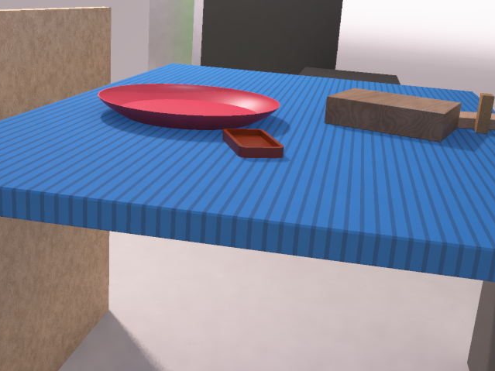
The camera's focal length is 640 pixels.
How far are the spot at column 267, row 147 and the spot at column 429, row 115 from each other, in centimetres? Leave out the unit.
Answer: 29
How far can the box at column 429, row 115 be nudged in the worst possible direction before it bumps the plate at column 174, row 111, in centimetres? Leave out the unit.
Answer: 7
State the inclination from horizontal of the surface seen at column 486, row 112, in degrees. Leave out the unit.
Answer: 90
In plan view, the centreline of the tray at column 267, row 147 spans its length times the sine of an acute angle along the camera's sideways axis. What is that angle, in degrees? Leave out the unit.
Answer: 16
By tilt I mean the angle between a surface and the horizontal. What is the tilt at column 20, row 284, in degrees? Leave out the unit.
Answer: 90
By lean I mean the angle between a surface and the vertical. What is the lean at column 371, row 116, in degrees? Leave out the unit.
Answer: 0
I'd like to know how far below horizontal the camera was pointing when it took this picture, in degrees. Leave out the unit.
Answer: 17
